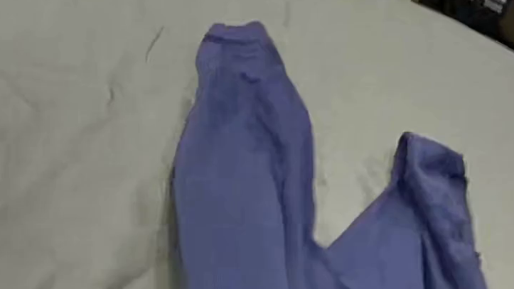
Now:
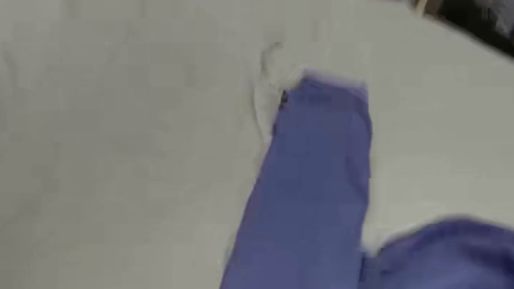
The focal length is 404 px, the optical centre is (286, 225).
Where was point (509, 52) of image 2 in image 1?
[495, 37]
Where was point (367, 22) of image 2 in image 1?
[346, 14]
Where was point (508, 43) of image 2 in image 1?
[494, 28]
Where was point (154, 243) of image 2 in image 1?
out of view
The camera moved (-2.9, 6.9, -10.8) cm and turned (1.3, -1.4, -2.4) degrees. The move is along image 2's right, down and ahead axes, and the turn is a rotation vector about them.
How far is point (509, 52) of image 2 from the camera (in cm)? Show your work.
In image 1: (495, 37)
Lens distortion: too large to triangulate
Depth ≈ 137.8 cm
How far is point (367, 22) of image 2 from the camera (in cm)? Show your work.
In image 1: (346, 14)
Lens distortion: too large to triangulate
Depth ≈ 72.6 cm
